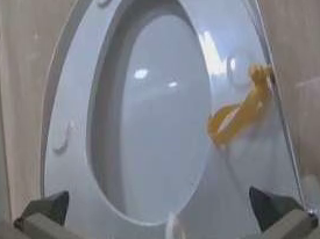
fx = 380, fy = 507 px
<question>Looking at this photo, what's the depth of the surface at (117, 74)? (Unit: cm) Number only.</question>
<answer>63.0</answer>
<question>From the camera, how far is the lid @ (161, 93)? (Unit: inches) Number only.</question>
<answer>23.9</answer>
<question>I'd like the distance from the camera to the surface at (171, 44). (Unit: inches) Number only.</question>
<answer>24.4</answer>
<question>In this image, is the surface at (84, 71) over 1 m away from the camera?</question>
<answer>no</answer>
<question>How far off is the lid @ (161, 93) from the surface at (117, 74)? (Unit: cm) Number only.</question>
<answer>8.2</answer>
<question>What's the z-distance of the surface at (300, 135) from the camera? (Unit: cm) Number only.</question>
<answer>78.8</answer>
